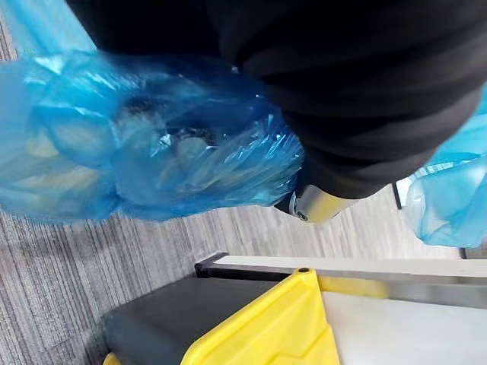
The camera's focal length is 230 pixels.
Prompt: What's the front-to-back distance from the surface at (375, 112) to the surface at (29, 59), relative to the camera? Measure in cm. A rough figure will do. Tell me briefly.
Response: Around 5 centimetres, I think.

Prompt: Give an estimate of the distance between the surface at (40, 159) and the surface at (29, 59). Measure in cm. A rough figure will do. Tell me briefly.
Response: Around 5 centimetres.

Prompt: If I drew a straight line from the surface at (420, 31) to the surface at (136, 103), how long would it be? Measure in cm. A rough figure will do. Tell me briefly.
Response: I get 11 centimetres.

